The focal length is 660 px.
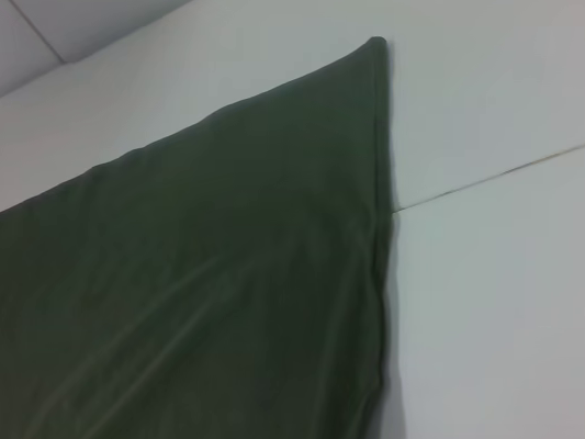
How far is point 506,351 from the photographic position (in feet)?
1.05

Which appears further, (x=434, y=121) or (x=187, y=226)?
(x=187, y=226)

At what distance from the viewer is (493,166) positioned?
1.361 feet

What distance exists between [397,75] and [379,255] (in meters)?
0.20

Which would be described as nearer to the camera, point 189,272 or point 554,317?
point 554,317

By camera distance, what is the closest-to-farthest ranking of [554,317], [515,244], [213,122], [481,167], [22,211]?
[554,317]
[515,244]
[481,167]
[213,122]
[22,211]

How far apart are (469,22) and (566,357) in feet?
1.09

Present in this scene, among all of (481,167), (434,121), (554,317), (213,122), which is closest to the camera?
(554,317)

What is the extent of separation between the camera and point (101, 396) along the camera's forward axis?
1.483ft

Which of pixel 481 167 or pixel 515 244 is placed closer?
pixel 515 244

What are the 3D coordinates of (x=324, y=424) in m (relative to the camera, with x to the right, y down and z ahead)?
(0.016, 0.105, 0.340)

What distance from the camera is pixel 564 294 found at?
1.071 feet

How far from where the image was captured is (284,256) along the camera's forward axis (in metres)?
0.46

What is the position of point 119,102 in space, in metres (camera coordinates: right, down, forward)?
(-0.215, -0.145, 0.835)

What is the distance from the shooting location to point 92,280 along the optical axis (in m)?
0.57

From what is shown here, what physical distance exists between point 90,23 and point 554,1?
0.71 meters

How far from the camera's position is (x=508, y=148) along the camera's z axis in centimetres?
41.9

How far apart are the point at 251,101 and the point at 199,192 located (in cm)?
12.0

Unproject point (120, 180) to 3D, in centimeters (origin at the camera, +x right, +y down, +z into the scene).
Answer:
(-17.3, -3.9, 67.7)

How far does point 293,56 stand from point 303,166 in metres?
0.20

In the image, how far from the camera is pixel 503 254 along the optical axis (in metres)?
0.36

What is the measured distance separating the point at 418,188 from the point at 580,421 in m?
0.19

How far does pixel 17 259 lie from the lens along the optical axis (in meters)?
0.67
